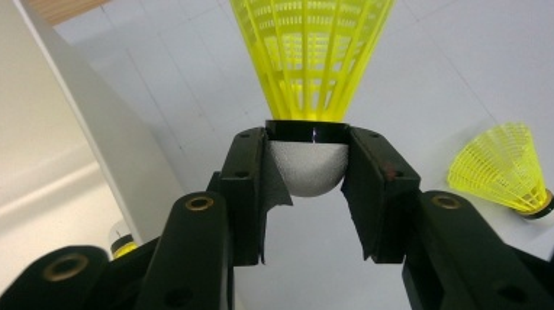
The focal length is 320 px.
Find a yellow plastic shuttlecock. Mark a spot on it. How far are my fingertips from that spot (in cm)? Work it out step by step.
Where the fingertips would meet: at (304, 160), depth ~ 10.8 cm
Yellow plastic shuttlecock: at (496, 171), depth ~ 25.3 cm
Forward = object depth - fingertip depth = 25.3 - 10.8 = 14.5 cm
Right of the fingertips ~ 16.2 cm
Down from the fingertips ~ 0.3 cm
Total distance = sqrt(forward**2 + right**2 + down**2) = sqrt(14.5**2 + 16.2**2 + 0.3**2) = 21.7 cm
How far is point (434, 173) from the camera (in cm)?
25.8
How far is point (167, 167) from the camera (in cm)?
23.2
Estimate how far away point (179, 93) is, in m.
0.262
